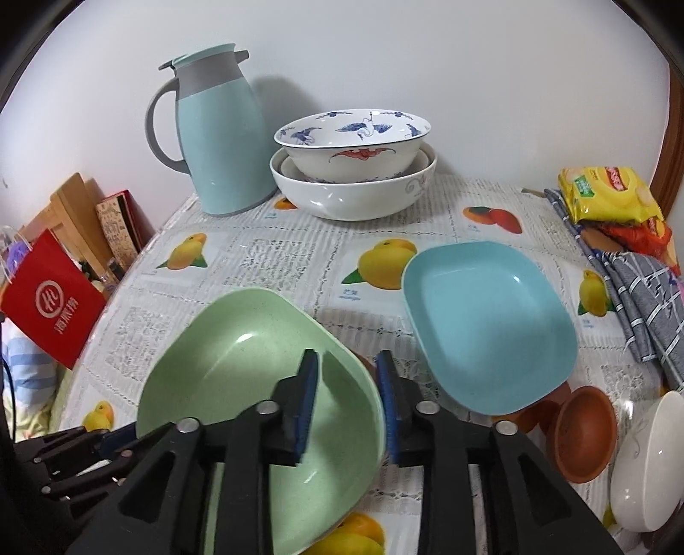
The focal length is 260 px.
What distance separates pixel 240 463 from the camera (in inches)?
2.01

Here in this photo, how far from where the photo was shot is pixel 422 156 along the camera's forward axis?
0.27 m

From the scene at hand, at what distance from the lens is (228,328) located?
16.6cm

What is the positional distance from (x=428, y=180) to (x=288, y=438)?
267mm

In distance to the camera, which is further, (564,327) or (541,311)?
(541,311)

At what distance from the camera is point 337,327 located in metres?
0.20

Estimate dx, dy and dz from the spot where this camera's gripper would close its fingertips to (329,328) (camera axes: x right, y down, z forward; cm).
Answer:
(-1.5, -0.7, 7.5)

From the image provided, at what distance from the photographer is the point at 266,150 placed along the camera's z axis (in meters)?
0.32

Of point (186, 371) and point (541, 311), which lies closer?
point (186, 371)

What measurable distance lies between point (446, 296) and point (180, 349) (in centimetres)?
20.4

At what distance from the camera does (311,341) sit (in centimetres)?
15.1

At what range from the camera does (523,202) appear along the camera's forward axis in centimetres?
31.8

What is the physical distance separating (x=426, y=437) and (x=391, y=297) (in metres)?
0.16

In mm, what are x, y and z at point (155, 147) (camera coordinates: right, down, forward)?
(-245, -183, 231)

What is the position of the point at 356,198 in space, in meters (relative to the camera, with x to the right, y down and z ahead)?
(0.008, -0.086, 0.232)

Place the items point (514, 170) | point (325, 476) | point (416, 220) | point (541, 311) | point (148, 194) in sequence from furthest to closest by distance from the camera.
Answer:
point (148, 194), point (514, 170), point (416, 220), point (541, 311), point (325, 476)

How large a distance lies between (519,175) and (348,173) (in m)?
0.33

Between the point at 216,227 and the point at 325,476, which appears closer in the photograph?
the point at 325,476

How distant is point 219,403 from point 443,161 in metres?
0.43

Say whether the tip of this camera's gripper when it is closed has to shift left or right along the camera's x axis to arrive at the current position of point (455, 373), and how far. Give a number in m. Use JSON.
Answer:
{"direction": "right", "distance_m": 0.076}

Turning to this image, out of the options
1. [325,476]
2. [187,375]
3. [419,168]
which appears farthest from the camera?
[419,168]

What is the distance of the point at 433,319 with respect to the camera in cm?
19.5

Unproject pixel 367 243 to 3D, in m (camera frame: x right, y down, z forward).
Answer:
(0.019, -0.048, 0.261)

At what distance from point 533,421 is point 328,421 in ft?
0.49

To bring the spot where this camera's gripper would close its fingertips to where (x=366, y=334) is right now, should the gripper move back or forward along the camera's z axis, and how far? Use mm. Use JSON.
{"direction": "forward", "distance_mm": 71}

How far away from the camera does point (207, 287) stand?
0.24 m

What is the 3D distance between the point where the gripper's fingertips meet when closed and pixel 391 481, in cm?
8.6
